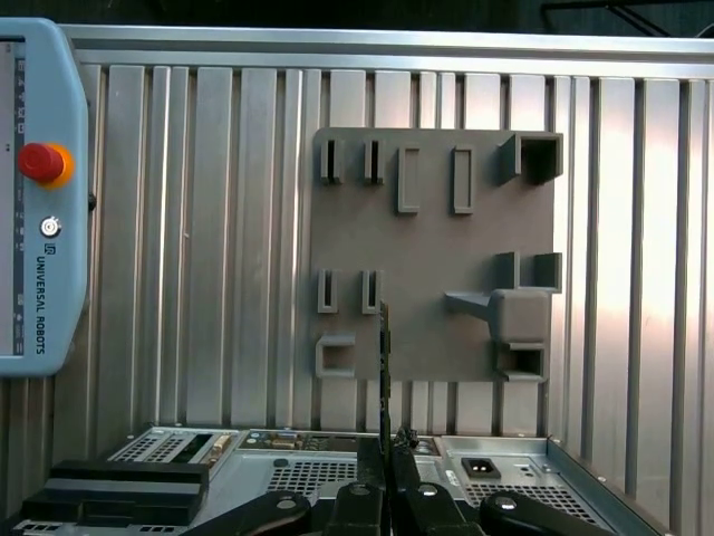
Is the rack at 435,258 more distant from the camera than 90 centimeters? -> nope
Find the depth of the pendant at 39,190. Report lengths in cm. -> 35.2
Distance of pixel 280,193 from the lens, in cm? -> 38.6
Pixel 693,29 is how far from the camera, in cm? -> 115.4
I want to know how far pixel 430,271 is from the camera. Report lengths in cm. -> 37.8
